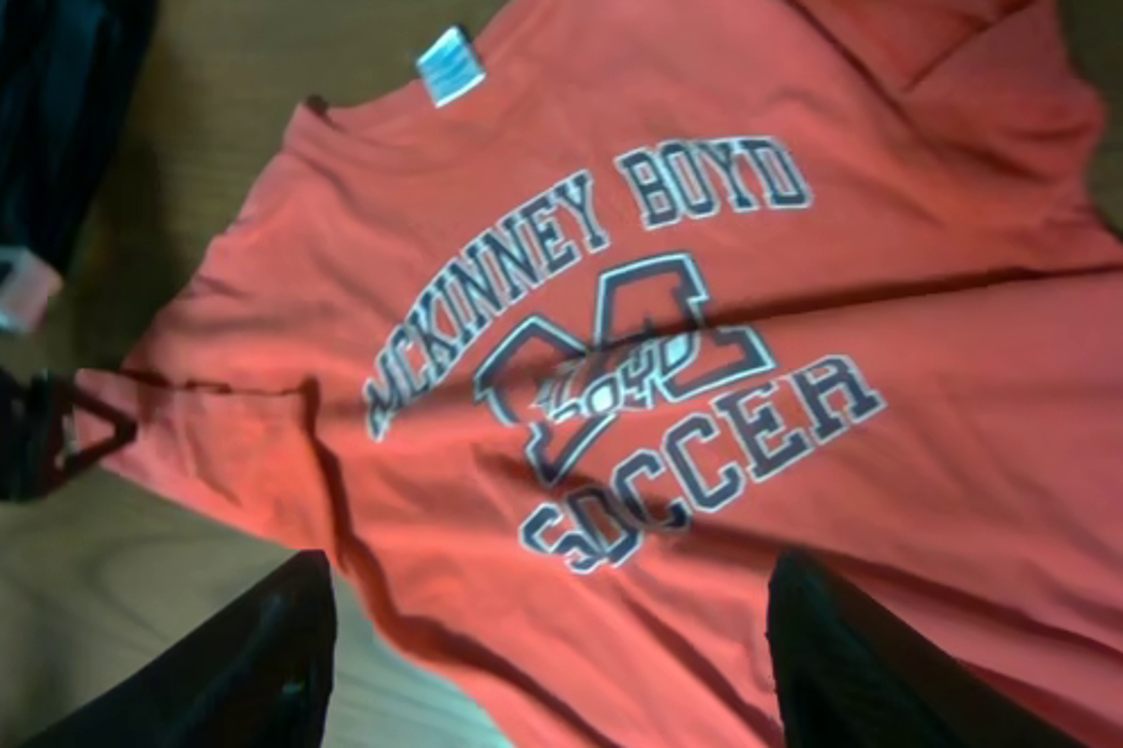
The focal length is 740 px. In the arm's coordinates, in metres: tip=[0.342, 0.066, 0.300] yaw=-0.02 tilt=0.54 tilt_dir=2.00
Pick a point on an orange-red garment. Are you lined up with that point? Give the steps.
Orange-red garment: pixel (590, 344)
Where the gripper would land: (697, 432)
Error right in the picture ≈ -0.058 m
Error up in the picture ≈ 0.048 m
Picture right, in the arm's axes = (cos(yaw), sin(yaw)) = (cos(-0.02), sin(-0.02)) = (1.000, -0.020)
Picture up, in the arm's axes = (-sin(yaw), cos(yaw)) = (0.020, 1.000)
Move = error right · picture right + error up · picture up = -0.058 · (1.000, -0.020) + 0.048 · (0.020, 1.000) = (-0.057, 0.049) m
Target = tip + move = (0.342, 0.066) + (-0.057, 0.049) = (0.285, 0.115) m
Distance to move = √((-0.057)² + 0.049²) = 0.075 m
Lined up (within 0.02 m)? 0.075 ≥ 0.02, so no
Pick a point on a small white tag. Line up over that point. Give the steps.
Small white tag: pixel (450, 68)
Where the gripper would land: (697, 432)
Error right in the picture ≈ -0.142 m
Error up in the picture ≈ 0.213 m
Picture right, in the arm's axes = (cos(yaw), sin(yaw)) = (cos(-0.02), sin(-0.02)) = (1.000, -0.020)
Picture up, in the arm's axes = (-sin(yaw), cos(yaw)) = (0.020, 1.000)
Move = error right · picture right + error up · picture up = -0.142 · (1.000, -0.020) + 0.213 · (0.020, 1.000) = (-0.138, 0.216) m
Target = tip + move = (0.342, 0.066) + (-0.138, 0.216) = (0.204, 0.282) m
Distance to move = √((-0.138)² + 0.216²) = 0.256 m
Lined up already (within 0.02 m)? 0.256 ≥ 0.02, so no
